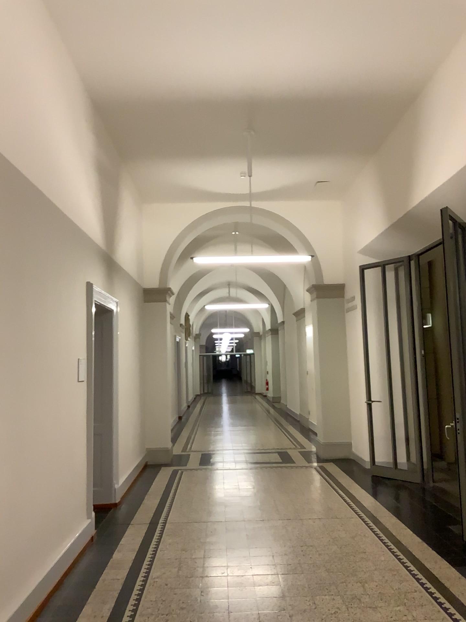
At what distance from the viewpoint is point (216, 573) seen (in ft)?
13.2

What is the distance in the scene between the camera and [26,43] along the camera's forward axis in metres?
3.64

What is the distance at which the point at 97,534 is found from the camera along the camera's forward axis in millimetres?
4879

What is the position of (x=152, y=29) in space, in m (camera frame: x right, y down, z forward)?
(-0.68, -2.36, 4.43)

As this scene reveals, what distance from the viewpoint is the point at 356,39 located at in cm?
466

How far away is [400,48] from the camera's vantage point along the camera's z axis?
485 cm

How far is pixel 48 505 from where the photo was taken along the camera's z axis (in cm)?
384

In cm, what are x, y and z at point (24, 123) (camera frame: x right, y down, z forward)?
(-141, -123, 351)

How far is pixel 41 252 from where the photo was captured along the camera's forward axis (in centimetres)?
384

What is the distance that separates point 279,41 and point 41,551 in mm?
4644

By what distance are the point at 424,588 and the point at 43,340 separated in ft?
10.8

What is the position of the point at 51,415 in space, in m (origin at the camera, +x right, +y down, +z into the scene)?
(-1.38, 0.85, 3.94)

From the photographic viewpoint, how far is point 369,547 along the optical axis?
4.49 m

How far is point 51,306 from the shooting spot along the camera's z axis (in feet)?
13.2
